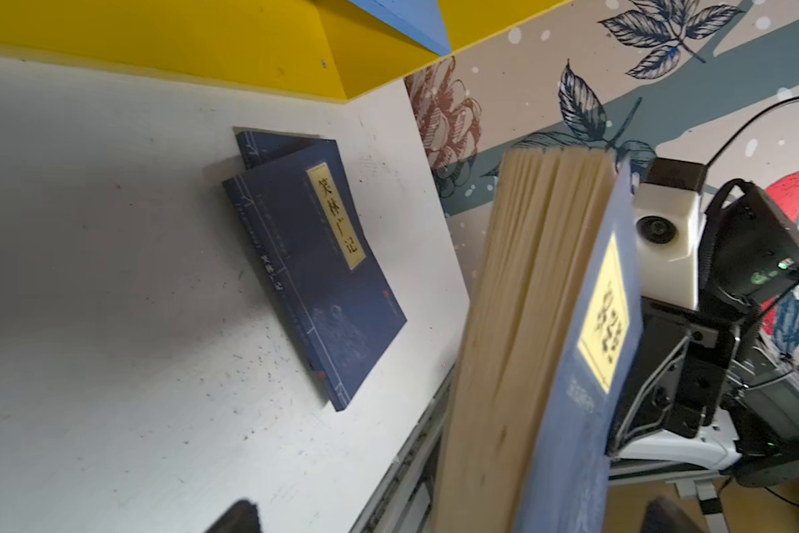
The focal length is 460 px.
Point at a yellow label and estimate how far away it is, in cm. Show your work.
Pixel: (324, 184)
Opposite edges: (316, 166), (358, 263)
Size in pixels = √((358 - 316)² + (263 - 166)²) = 106 px
Actual size ≈ 9.2 cm
Distance = focal length × actual size / size in pixels = 460 × 9.2 / 106 = 39.9 cm
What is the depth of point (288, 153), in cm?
40.0
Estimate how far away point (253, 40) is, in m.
0.388
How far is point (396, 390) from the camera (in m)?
0.491
